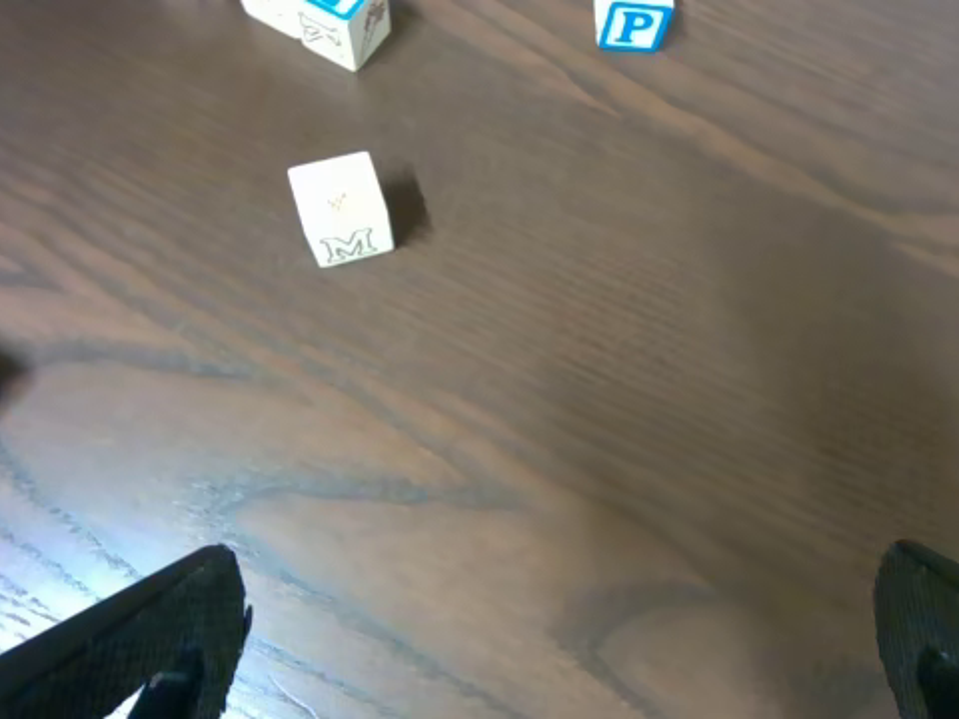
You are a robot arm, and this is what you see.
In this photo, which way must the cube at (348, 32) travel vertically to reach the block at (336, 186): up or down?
down
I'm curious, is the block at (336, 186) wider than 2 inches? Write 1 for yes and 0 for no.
0
